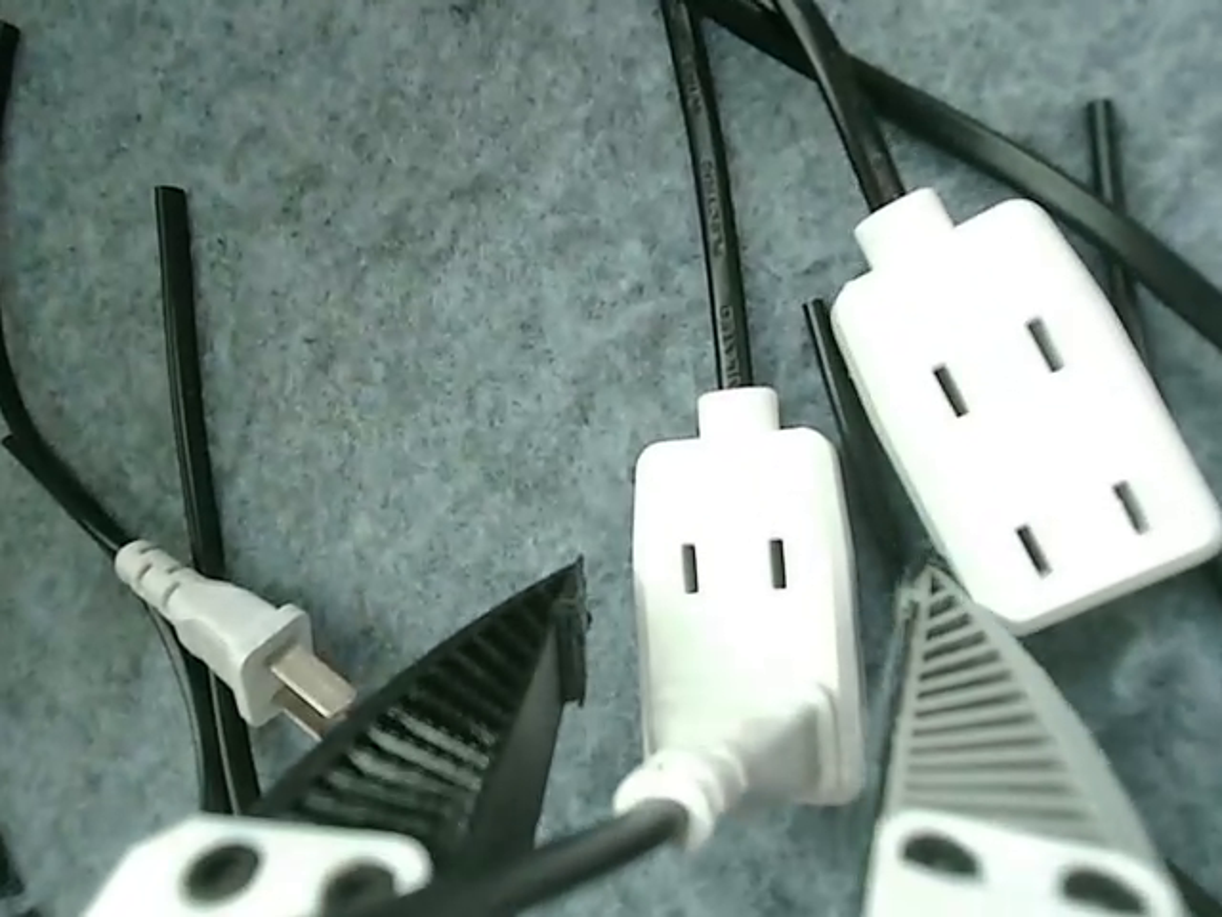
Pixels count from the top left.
### In a frame centered on the loose plug with image x pointing right, is the x coordinate of the slim socket positive or negative?
A: positive B: negative
A

### Suppose the slim socket leans over sideways onto the loose plug. Which side of the slim socket should be propped, right or left, camera's view?
A: right B: left
B

